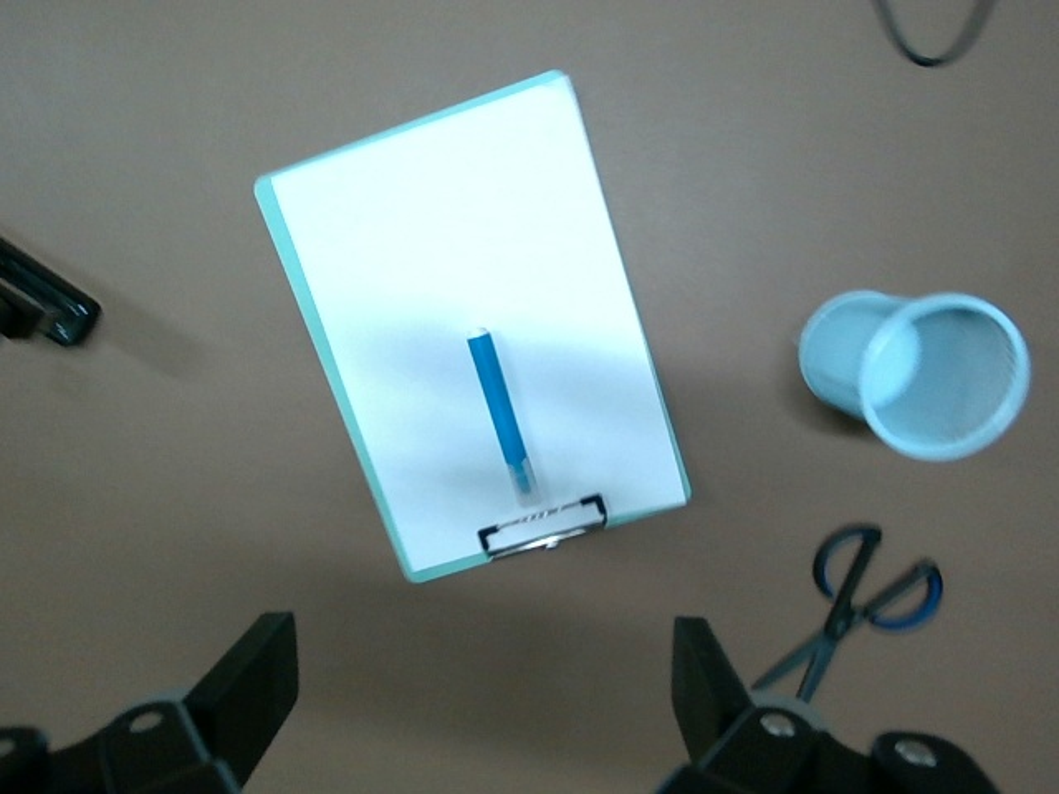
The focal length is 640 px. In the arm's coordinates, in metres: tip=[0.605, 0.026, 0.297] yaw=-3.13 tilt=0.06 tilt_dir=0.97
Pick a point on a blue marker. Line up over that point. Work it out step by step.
Blue marker: pixel (480, 343)
Going straight down, the gripper lands at: (528, 414)
Gap right in the picture ≈ -0.032 m
Gap up in the picture ≈ 0.051 m
Picture right, in the arm's axes = (cos(yaw), sin(yaw)) = (cos(-3.13), sin(-3.13)) = (-1.000, -0.012)
Picture up, in the arm's axes = (-sin(yaw), cos(yaw)) = (0.012, -1.000)
Move = gap right · picture right + gap up · picture up = -0.032 · (-1.000, -0.012) + 0.051 · (0.012, -1.000) = (0.033, -0.051) m
New position = tip + move = (0.605, 0.026) + (0.033, -0.051) = (0.638, -0.025) m
Length of the move = √(0.033² + (-0.051)²) = 0.061 m
Lined up to begin with (within 0.02 m)? 0.061 ≥ 0.02, so no
